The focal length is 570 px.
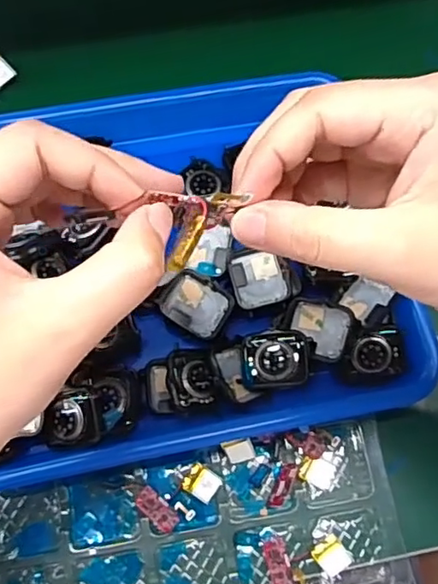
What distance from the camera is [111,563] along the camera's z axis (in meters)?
0.336

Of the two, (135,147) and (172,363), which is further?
(135,147)

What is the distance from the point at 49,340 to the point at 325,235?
0.312 ft

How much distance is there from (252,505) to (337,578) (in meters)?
0.067

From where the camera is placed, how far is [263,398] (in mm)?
358

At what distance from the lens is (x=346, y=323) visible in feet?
1.168

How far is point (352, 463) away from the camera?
1.198 ft

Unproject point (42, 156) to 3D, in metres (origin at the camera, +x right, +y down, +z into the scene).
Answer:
(-0.053, -0.040, 0.174)

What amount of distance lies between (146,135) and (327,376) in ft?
0.682

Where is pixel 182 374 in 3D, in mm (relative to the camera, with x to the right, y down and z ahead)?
(-22, 51, 344)

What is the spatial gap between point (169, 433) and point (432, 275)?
0.198 m

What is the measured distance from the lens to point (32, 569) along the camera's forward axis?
330 mm

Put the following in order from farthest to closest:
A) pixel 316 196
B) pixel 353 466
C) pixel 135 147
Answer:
pixel 135 147 > pixel 353 466 > pixel 316 196

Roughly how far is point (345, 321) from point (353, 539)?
0.452ft

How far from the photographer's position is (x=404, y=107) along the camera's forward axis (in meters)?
0.189

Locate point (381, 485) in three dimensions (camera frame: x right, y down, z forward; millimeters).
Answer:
(102, 122, 352)

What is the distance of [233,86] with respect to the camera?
1.394ft

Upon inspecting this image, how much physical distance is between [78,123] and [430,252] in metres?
0.281

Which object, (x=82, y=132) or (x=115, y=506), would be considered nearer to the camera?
(x=115, y=506)

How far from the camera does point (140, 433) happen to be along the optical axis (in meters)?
0.335

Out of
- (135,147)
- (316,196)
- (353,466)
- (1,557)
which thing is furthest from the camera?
(135,147)

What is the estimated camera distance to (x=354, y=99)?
193 mm

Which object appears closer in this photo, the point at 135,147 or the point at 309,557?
the point at 309,557
